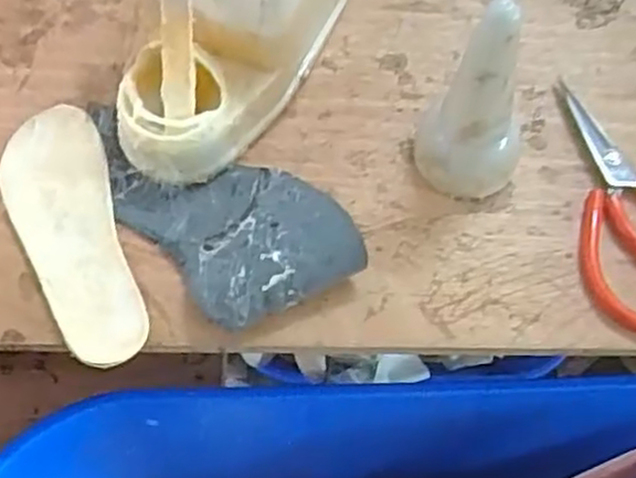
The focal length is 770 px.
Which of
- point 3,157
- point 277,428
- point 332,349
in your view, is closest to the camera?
point 332,349

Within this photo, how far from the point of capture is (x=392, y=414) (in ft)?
1.83

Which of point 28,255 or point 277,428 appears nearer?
point 28,255

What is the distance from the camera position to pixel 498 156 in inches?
19.35

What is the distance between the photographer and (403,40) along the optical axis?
1.874 ft

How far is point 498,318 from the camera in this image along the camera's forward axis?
474 mm

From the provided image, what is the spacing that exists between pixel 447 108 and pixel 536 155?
9.5 centimetres

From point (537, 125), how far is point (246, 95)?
0.668 feet

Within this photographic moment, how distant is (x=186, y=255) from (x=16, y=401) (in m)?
0.34

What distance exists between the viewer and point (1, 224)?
502 mm

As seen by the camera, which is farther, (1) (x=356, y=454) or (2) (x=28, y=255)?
(1) (x=356, y=454)

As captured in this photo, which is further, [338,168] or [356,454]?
[356,454]

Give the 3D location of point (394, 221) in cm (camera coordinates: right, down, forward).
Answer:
(5.1, -1.2, 50.7)

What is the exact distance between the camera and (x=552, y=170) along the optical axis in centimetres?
52.1

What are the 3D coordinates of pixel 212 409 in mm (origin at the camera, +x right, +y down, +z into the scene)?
(-75, 122, 549)

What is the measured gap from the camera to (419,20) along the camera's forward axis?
1.914 ft

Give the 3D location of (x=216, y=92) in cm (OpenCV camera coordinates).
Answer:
(-6.4, -9.4, 49.1)

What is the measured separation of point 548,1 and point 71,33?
36.2cm

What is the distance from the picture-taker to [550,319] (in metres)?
0.47

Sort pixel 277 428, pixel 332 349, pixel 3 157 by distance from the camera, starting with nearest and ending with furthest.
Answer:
1. pixel 332 349
2. pixel 3 157
3. pixel 277 428

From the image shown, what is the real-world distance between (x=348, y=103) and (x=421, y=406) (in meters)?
0.23

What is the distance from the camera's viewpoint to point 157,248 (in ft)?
1.63

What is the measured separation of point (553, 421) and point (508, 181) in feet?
0.61
